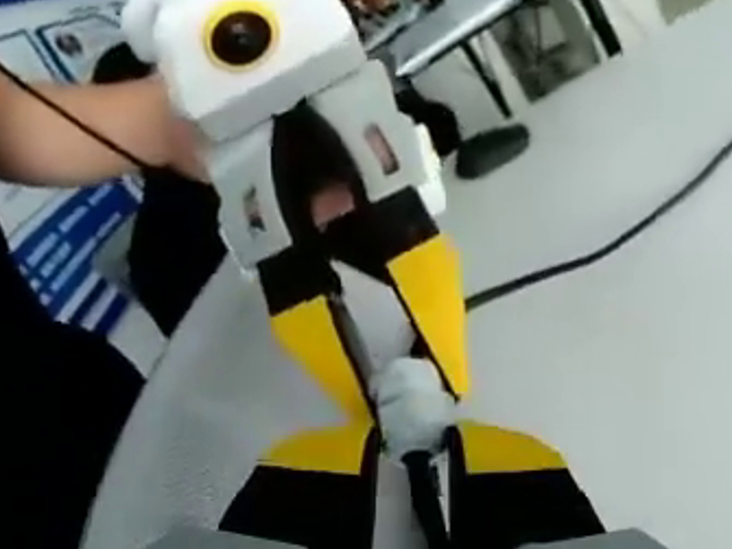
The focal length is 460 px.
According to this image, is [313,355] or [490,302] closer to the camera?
[313,355]

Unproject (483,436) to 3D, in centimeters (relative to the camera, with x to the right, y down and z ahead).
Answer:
(2.7, 3.9, 10.1)

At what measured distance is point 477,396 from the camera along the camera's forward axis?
306mm

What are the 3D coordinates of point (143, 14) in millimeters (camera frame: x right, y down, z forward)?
(-90, -97, 144)

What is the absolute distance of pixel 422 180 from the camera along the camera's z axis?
0.153 meters

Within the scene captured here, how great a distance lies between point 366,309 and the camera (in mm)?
405

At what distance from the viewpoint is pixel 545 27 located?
2.026 m

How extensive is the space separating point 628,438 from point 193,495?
24.5 centimetres

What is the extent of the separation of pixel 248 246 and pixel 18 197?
156.3 cm

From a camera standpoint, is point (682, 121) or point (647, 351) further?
point (682, 121)

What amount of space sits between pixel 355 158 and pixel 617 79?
1.612 ft

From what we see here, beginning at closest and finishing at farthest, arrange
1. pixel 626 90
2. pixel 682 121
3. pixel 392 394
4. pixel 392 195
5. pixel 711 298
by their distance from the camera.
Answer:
1. pixel 392 394
2. pixel 392 195
3. pixel 711 298
4. pixel 682 121
5. pixel 626 90

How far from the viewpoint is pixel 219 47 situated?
0.456 feet

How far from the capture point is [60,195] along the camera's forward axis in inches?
54.87

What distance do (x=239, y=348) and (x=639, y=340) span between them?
267 mm

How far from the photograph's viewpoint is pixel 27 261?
120.4cm

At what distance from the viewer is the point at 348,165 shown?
164mm

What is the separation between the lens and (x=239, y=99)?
160 mm

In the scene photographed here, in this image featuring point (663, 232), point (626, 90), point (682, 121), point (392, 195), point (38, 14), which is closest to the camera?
point (392, 195)

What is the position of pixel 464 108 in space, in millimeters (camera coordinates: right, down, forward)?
(385, -646, 1699)

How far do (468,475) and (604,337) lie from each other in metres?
0.229

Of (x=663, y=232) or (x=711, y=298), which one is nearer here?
(x=711, y=298)

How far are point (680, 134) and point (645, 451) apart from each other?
30.2 centimetres
